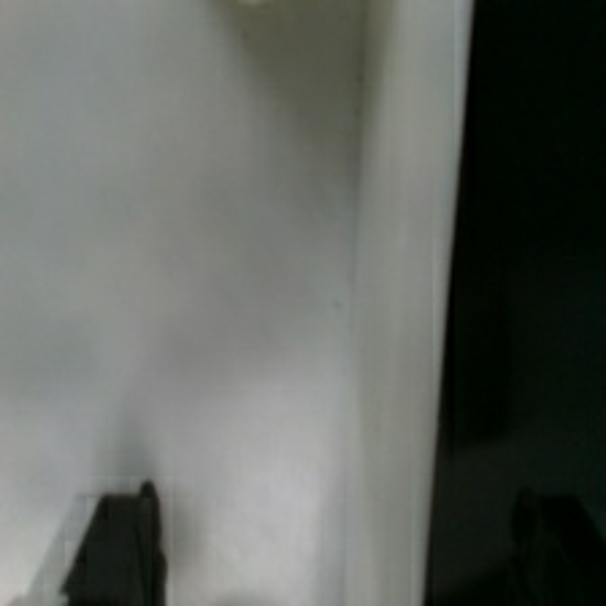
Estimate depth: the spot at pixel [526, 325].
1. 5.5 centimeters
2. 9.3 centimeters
2

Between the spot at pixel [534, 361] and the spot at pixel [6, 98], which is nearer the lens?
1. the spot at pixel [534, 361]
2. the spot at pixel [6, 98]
2

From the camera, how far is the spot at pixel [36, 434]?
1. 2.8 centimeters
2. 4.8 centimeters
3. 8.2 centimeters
3

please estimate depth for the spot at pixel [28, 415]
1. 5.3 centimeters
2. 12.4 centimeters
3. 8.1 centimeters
3

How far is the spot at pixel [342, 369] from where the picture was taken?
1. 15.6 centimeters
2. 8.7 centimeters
2

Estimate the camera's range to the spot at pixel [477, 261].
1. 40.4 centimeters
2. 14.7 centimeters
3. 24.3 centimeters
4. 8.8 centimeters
4

